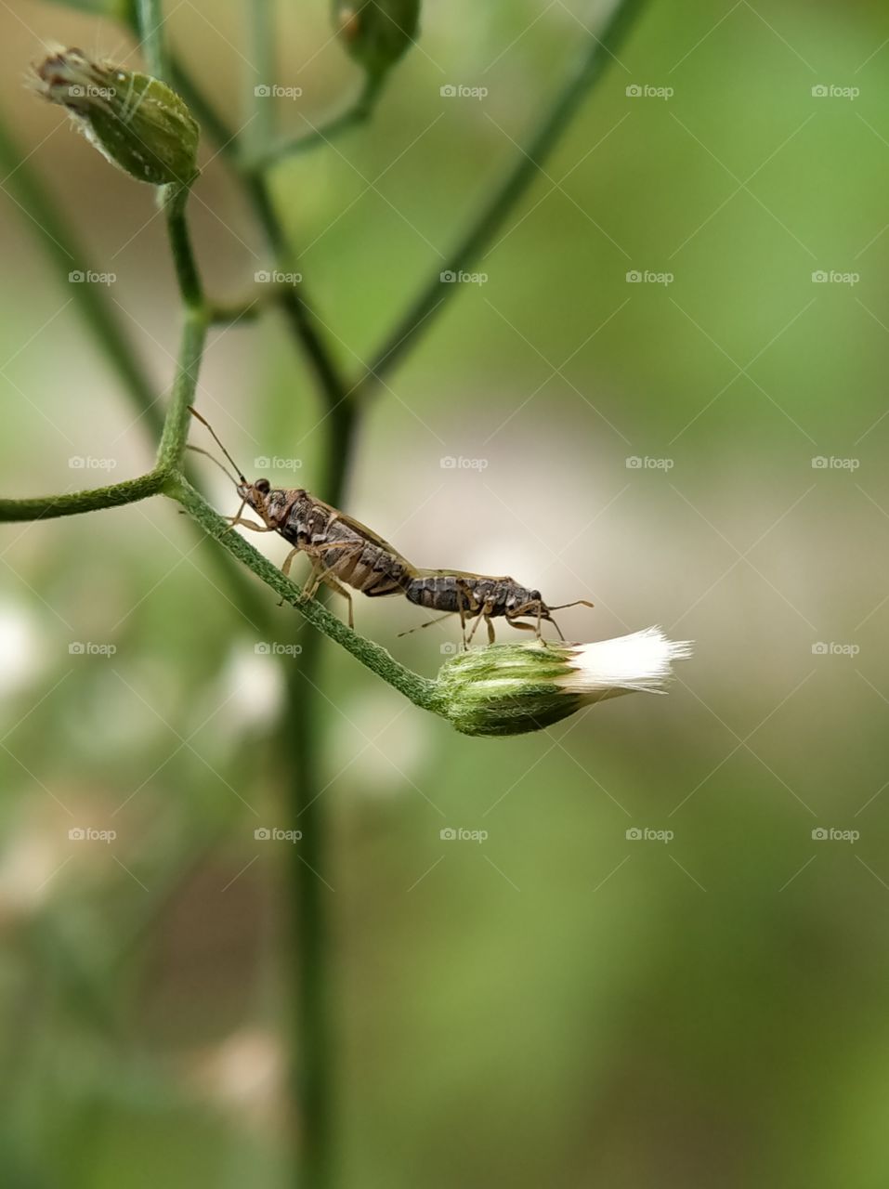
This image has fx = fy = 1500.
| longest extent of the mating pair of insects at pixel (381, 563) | 1.0 centimeters. |
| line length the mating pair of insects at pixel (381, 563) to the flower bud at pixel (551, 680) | 0.6 centimeters. |
